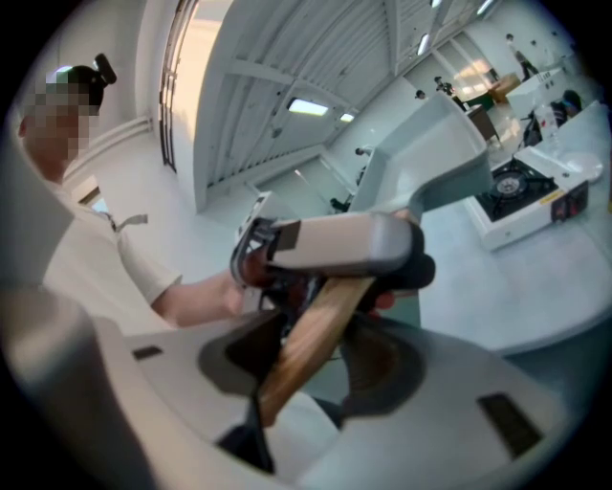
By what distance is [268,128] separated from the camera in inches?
83.27

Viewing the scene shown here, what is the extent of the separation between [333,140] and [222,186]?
4580mm

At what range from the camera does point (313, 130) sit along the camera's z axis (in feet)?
11.508

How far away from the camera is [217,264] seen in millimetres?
1944

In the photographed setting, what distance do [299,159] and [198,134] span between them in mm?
3378

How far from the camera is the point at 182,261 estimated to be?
1656 millimetres

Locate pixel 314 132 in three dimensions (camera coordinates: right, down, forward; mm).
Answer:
(121, -3182, 3683)

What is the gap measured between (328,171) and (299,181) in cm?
179.7

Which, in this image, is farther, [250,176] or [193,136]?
[250,176]

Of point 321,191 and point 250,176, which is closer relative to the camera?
point 250,176

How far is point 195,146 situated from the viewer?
41.43 inches

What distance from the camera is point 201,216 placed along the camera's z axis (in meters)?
2.007

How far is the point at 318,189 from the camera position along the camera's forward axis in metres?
4.422

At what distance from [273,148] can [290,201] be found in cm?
130.3

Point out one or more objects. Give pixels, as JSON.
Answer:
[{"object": "handle", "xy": [311, 344]}]

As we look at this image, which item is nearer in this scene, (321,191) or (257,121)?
(257,121)

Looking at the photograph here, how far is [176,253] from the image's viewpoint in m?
1.636

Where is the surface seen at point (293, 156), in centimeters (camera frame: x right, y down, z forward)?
(-49.0, -241.5, 380.6)
